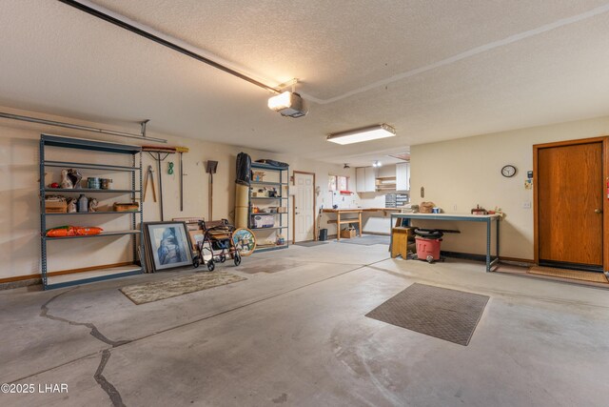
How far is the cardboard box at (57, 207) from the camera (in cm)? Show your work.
Opposite edges: (45, 206), (67, 206)
True span ≈ 33.6 cm
Span in pixels = 67 − 45 = 22 px
Focal length ≈ 270 px
Depth = focal length × true span / span in pixels = 270 × 33.6 / 22 = 412.4 cm
